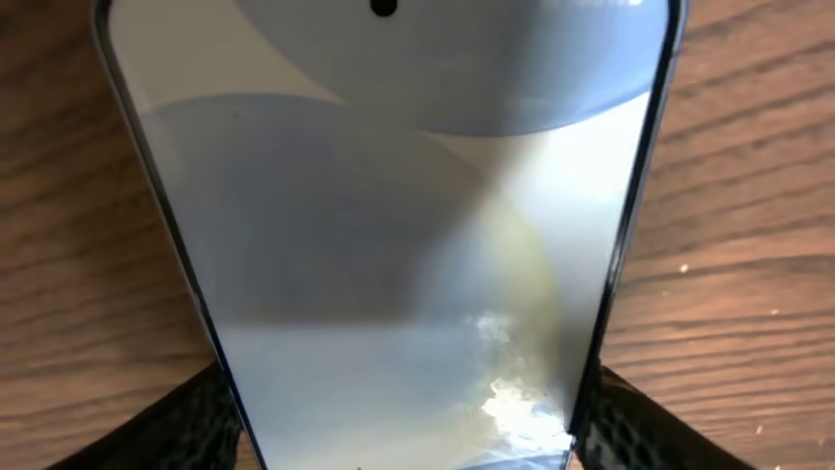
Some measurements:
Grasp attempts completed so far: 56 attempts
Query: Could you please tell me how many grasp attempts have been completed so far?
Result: So far, 56 grasp attempts have been completed.
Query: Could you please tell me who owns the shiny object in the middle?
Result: Sorry, the photo can't tell me that.
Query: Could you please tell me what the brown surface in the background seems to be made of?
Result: Wood, it seems.
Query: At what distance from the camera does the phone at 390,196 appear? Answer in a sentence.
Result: The phone at 390,196 lies at roughly 6.6 cm from the camera.
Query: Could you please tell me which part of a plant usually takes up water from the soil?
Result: The roots.
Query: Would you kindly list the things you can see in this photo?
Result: A phone, a tabletop and dark gripper fingers.
